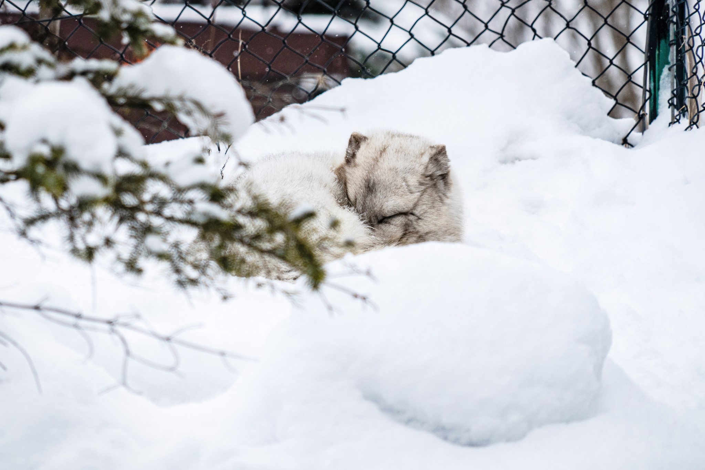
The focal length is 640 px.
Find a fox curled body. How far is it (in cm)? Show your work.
Position in the image: (361, 194)
Opposite edges: (240, 192), (458, 190)
Span in the image = sqrt((458 - 240)^2 + (192 - 190)^2) = 218 px
Real span ≈ 40.0 cm
Distance = focal length * real span / span in the image = 640 * 40.0 / 218 = 117.4 cm
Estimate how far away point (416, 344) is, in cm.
70.0
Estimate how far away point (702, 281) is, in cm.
104.9
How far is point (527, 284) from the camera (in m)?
0.739
